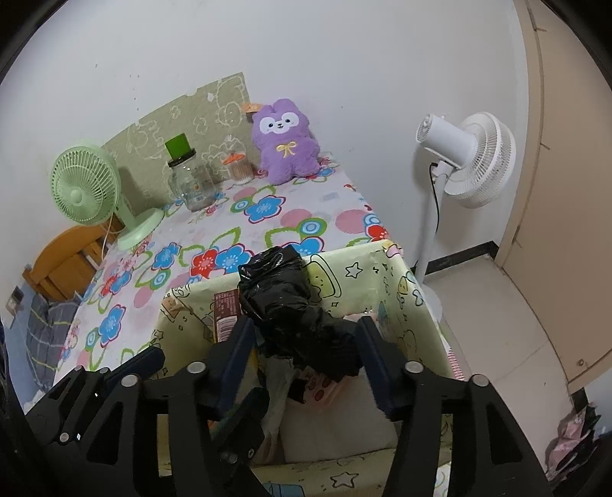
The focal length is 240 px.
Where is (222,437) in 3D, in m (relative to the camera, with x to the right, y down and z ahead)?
(-0.033, 0.071, 0.072)

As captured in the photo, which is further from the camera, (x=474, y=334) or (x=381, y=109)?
(x=474, y=334)

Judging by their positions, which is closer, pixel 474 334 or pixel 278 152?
pixel 278 152

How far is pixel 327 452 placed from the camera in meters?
0.122

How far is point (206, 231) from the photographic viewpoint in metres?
0.438

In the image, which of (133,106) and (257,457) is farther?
(133,106)

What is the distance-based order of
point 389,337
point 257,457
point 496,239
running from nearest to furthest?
1. point 257,457
2. point 389,337
3. point 496,239

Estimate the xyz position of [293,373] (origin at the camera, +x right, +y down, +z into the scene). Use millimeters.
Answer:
(-7, 81, 159)

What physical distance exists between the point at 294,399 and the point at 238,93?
0.632m

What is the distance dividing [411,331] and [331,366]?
0.053 metres

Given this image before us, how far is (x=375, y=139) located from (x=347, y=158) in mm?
105

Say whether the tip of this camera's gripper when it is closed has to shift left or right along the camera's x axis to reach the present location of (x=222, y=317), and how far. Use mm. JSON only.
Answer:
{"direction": "left", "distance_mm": 54}

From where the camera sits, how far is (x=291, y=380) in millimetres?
156

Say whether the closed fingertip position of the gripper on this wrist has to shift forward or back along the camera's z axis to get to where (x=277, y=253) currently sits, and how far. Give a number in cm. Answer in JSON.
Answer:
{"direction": "forward", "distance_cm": 2.5}

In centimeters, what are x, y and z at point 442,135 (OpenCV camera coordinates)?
(33.3, -30.4, 43.7)

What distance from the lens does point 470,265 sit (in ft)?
3.452

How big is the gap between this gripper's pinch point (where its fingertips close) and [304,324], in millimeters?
2

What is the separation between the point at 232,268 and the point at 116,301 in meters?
0.275

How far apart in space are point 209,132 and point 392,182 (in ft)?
1.893

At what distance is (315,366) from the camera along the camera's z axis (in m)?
0.137

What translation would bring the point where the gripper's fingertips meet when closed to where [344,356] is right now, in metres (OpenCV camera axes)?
(0.023, 0.020, 0.002)

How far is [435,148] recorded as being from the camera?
1.550 feet

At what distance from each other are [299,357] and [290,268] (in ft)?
0.186

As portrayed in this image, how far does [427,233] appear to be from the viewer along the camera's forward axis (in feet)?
2.257

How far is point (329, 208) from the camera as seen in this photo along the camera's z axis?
39.1 centimetres

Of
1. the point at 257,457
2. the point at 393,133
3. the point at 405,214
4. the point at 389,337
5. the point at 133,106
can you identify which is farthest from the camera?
the point at 405,214

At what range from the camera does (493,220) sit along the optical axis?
34.85 inches
